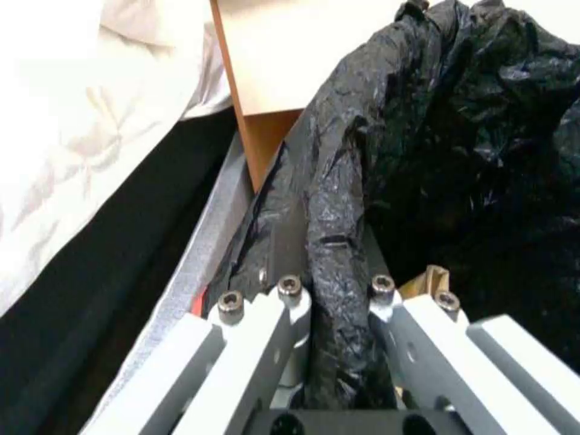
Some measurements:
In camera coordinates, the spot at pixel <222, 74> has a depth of 52.9 centimetres.
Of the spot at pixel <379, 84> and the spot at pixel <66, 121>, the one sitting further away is the spot at pixel <66, 121>.
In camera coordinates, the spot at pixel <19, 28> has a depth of 18.6 centimetres.
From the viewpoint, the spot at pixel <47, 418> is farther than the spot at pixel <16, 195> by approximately 7.7 centimetres.
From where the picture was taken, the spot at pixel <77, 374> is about 34.2 centimetres away.
